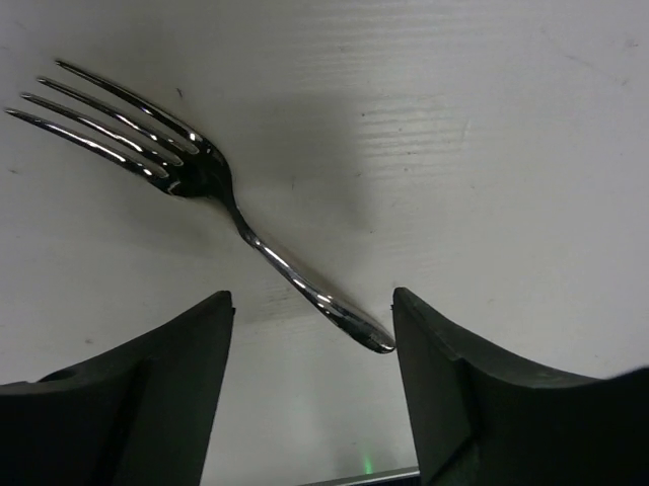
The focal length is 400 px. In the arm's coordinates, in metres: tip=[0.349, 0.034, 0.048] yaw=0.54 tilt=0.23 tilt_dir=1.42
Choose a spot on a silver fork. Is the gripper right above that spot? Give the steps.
Silver fork: at (190, 169)
Spot straight below the gripper: (305, 255)
Error right in the image ~ -0.036 m
Error up in the image ~ 0.046 m
Image right, in the arm's axes = (cos(yaw), sin(yaw)) = (cos(0.54), sin(0.54)) = (0.858, 0.514)
Image up, in the arm's axes = (-sin(yaw), cos(yaw)) = (-0.514, 0.858)
Move = error right * image right + error up * image up = -0.036 * (0.858, 0.514) + 0.046 * (-0.514, 0.858) = (-0.055, 0.021) m
Goal = tip + move = (0.349, 0.034) + (-0.055, 0.021) = (0.294, 0.055) m
Length of the move = sqrt((-0.055)**2 + 0.021**2) = 0.059 m
Lined up (within 0.02 m)? 0.059 >= 0.02, so no
